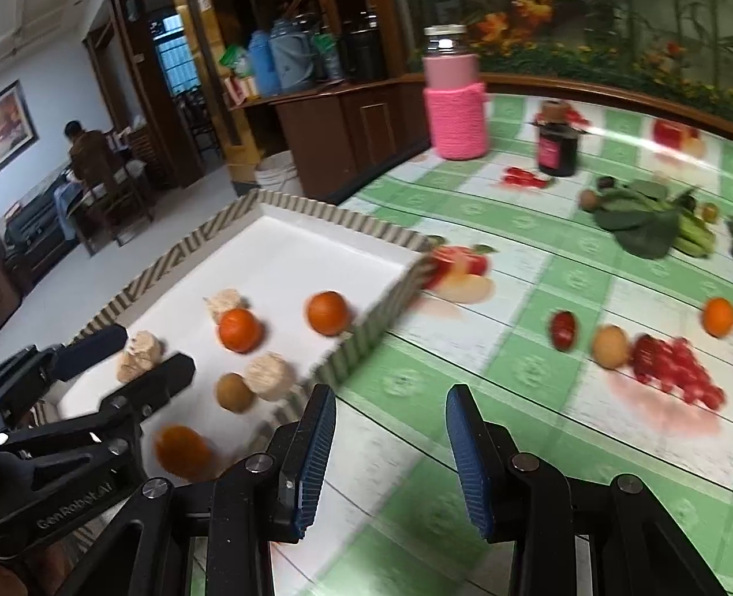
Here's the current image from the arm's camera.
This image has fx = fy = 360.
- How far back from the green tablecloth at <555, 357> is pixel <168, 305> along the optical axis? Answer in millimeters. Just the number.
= 106
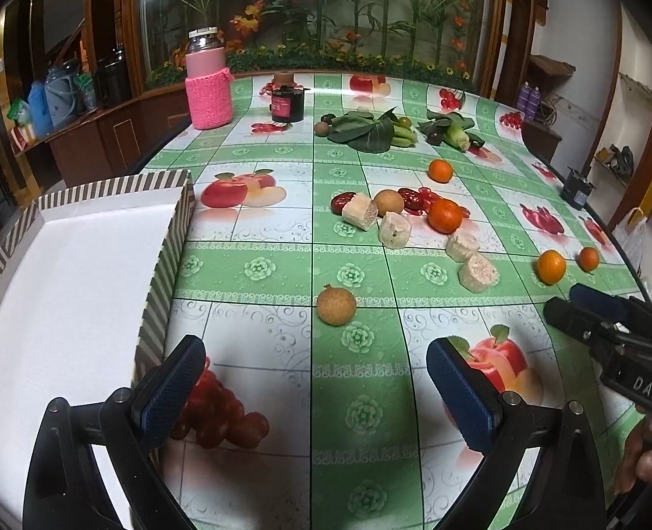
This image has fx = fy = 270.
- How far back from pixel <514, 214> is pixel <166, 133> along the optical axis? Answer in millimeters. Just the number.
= 102
